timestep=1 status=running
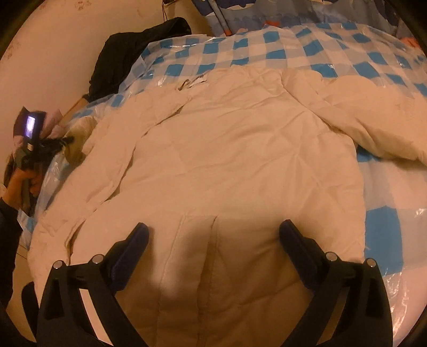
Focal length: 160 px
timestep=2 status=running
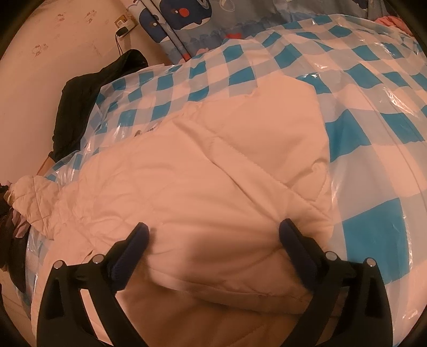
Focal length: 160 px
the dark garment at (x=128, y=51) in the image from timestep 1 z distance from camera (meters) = 0.526
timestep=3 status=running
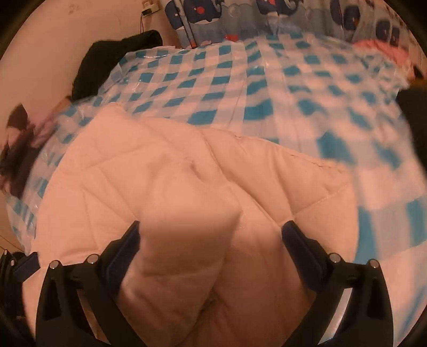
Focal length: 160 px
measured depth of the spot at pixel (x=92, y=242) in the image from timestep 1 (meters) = 0.127
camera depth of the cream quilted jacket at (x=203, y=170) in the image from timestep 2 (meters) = 0.144
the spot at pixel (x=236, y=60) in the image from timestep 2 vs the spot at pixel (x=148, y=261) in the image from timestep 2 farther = spot at pixel (x=236, y=60) in the image from timestep 2
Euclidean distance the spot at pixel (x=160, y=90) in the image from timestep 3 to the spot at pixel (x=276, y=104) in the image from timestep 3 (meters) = 0.434
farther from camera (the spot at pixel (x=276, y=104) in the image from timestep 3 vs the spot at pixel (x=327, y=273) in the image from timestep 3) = spot at pixel (x=276, y=104) in the image from timestep 3
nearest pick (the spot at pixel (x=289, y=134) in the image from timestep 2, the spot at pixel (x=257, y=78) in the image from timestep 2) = spot at pixel (x=289, y=134) in the image from timestep 2
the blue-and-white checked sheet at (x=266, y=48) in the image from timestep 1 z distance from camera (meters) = 0.353
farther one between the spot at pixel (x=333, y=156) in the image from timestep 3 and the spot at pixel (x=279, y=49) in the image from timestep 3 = spot at pixel (x=279, y=49) in the image from timestep 3
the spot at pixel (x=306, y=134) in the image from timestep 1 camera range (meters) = 0.126
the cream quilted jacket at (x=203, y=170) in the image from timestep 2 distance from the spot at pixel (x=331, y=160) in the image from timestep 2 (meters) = 0.118
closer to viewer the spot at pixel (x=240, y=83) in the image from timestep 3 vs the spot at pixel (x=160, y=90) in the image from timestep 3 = spot at pixel (x=240, y=83) in the image from timestep 3
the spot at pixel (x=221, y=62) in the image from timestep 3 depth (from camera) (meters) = 0.500
